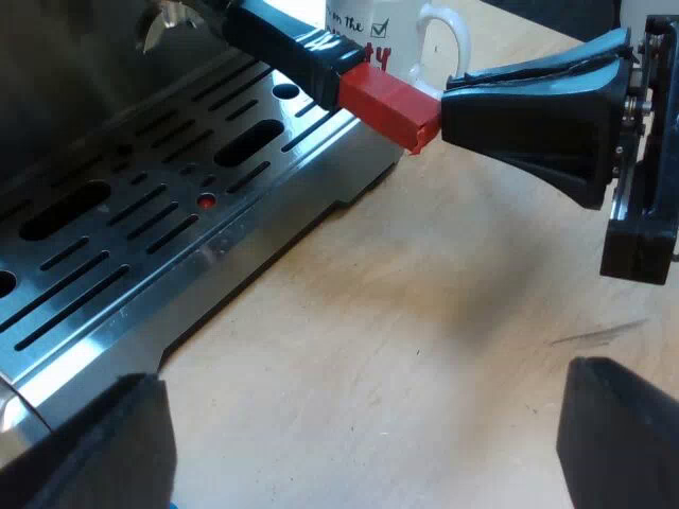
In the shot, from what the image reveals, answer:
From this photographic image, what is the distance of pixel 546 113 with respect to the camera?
0.241m

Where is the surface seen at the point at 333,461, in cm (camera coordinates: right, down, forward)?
(-0.8, 10.0, 33.7)

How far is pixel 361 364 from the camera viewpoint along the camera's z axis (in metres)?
0.376

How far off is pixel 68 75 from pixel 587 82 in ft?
0.922

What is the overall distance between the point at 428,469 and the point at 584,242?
0.678 feet

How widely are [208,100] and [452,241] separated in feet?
0.625

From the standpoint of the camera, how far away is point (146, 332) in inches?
12.97

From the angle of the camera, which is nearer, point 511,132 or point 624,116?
point 624,116

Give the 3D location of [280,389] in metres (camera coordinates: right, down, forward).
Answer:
(-0.038, 0.067, 0.362)

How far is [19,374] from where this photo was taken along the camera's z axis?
0.295m

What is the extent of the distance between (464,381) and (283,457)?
11.2 cm

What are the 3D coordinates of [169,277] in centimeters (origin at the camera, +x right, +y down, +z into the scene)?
(-9.4, 0.3, 33.9)

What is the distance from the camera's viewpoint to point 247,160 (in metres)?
0.397

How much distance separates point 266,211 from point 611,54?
8.04 inches

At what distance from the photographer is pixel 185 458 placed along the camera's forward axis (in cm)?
33.3

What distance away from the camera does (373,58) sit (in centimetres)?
49.5

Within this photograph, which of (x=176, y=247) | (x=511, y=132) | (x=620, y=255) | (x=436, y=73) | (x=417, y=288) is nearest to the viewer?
(x=620, y=255)

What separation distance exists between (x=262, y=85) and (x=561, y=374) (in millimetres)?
273

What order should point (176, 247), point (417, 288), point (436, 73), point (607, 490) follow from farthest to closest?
point (436, 73) → point (417, 288) → point (176, 247) → point (607, 490)

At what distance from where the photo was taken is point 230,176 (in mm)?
387

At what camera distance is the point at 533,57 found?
598 millimetres

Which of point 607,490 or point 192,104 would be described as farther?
point 192,104

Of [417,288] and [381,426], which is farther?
[417,288]
